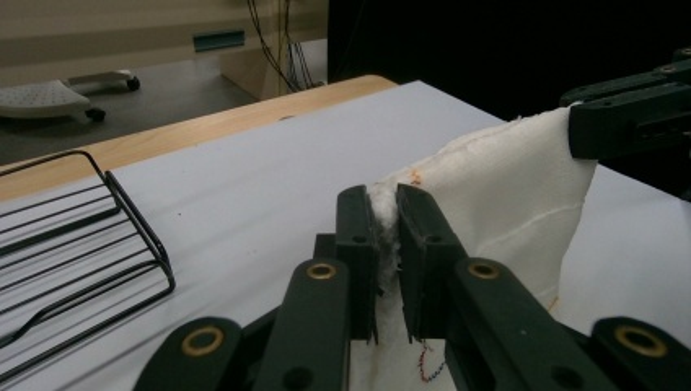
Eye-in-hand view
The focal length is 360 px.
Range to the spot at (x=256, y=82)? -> 70 inches.
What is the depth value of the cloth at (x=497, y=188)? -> 5 inches.
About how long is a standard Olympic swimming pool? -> A standard Olympic swimming pool is 50 metres long.
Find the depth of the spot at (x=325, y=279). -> 3 inches.
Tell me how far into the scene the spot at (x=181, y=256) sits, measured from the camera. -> 11 inches.
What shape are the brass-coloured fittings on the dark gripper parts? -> They are round, like small rings.
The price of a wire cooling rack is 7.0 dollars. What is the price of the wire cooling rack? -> 7.0 dollars
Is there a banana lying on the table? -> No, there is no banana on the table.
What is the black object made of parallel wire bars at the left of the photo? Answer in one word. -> Rack
